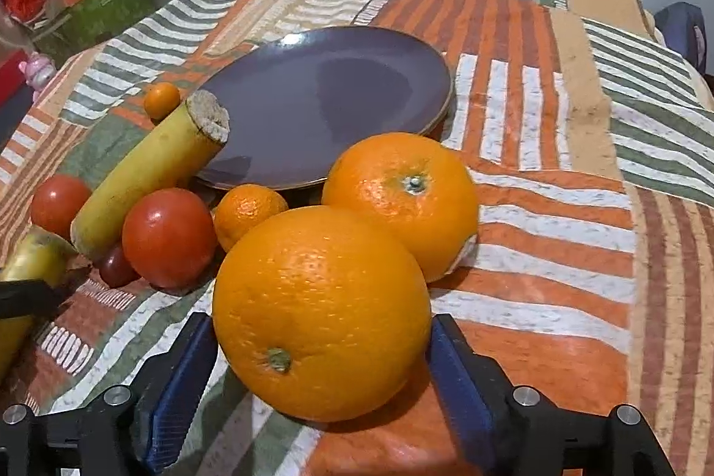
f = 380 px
Query: open gripper how much for the orange @ (321, 313)?
(A) 0.060 metres
(B) 0.032 metres
Result: A
Query: At what distance from the camera does the orange @ (321, 313) appear?
(A) 0.033 metres
(B) 0.055 metres
(C) 0.020 metres
(D) 0.091 metres
Result: D
Query: how far between the plate @ (307, 95) and the orange @ (321, 313)
(A) 0.374 metres
(B) 0.199 metres
Result: B
